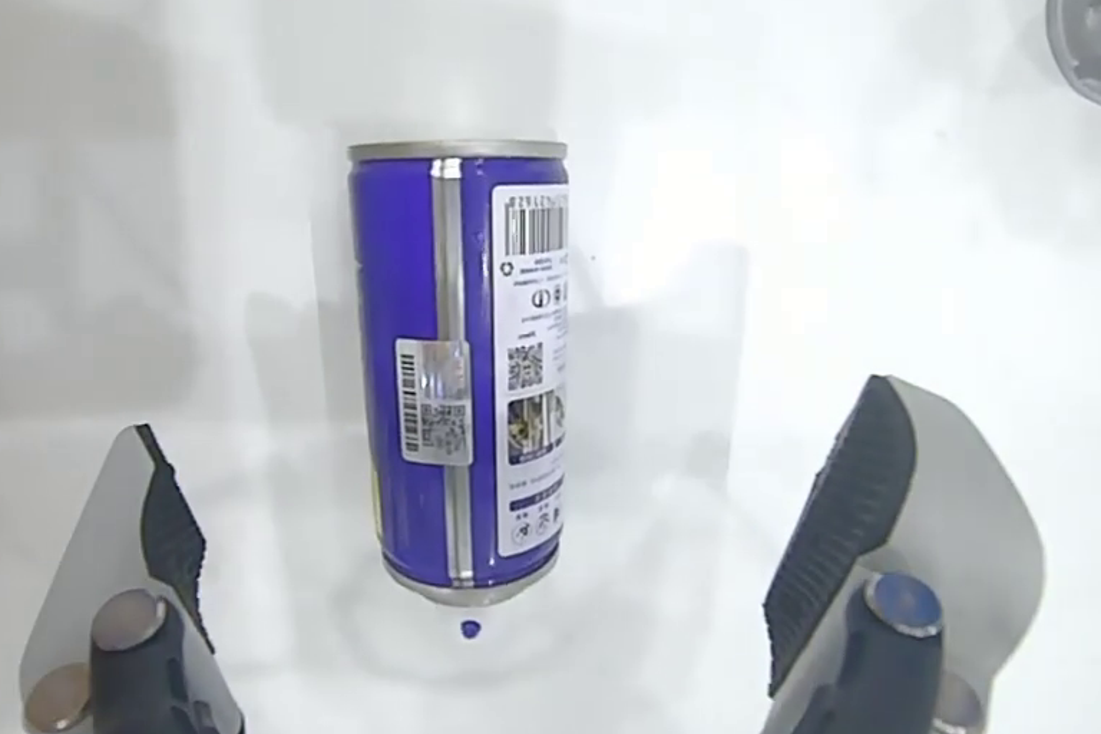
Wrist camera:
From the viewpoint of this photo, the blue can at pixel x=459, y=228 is 12.6 cm away.
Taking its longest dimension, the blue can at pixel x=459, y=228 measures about 9.7 cm.
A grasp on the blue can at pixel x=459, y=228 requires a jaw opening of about 4.1 cm.
